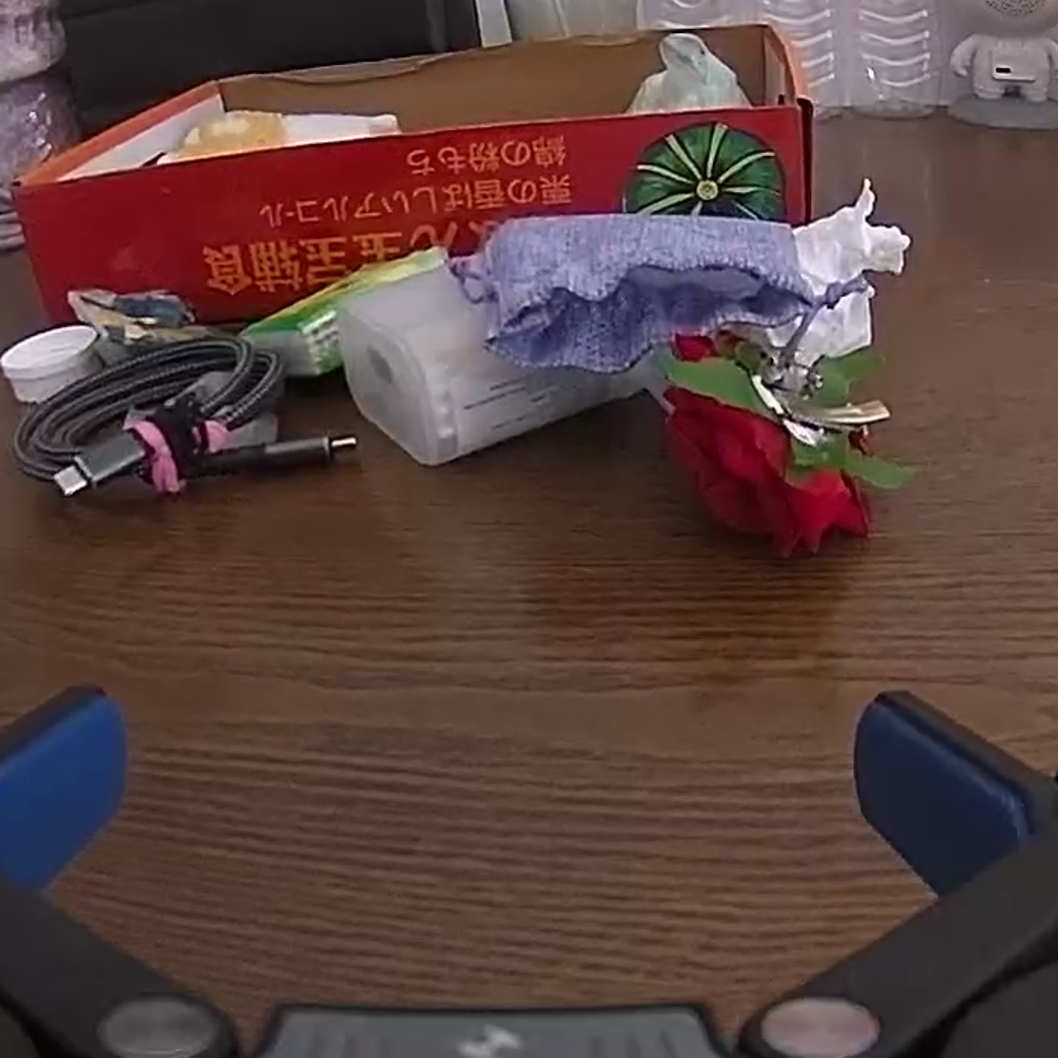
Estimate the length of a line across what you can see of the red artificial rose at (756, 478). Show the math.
Real size: about 4.6 cm
Edge pixels: (670, 412), (828, 534)
Size in the image = sqrt((828 - 670)^2 + (534 - 412)^2) = 200 px
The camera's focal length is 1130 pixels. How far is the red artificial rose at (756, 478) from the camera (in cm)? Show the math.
Distance = focal length * real size / size in the image = 1130 * 4.6 / 200 = 26.0 cm
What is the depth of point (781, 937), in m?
0.166
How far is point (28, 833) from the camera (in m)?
0.098
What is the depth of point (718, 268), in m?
0.273
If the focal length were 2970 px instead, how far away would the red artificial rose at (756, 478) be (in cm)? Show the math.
Distance = focal length * real size / size in the image = 2970 * 4.6 / 200 = 68.3 cm
